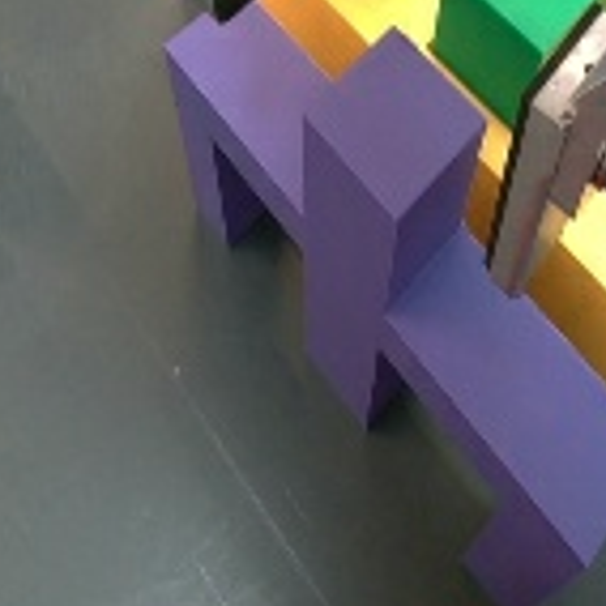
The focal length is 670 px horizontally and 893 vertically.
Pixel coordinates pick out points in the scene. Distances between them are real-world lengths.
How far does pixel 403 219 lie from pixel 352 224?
0.018 metres

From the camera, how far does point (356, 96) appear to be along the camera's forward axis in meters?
0.149

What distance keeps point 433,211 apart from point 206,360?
109mm

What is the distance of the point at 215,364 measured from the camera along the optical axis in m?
0.235

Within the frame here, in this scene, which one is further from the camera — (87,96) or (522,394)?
(87,96)

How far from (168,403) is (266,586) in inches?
2.23

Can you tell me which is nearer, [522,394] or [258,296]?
[522,394]

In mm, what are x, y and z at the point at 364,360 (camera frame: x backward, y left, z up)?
(-194, -18, -12)

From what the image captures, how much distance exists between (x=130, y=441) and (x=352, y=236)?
10.7 cm

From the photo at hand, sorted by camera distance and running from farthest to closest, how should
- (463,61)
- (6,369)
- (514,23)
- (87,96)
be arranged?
(87,96) → (6,369) → (463,61) → (514,23)

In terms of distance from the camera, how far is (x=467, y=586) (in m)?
0.208

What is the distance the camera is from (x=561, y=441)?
155 millimetres

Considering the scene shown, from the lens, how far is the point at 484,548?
0.624ft

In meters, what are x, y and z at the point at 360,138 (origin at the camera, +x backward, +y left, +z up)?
(-0.145, -0.013, 0.027)

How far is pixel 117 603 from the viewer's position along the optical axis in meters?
0.208

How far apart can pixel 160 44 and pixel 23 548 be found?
161 mm

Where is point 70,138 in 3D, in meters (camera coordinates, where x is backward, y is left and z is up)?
(-0.270, 0.094, 0.050)

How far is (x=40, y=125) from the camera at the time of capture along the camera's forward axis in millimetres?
271

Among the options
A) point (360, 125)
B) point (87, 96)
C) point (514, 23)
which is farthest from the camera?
point (87, 96)

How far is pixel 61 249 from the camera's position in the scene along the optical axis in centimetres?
25.1

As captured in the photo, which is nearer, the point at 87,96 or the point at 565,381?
the point at 565,381

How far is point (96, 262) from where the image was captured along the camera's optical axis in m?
0.249

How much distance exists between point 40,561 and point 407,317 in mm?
130
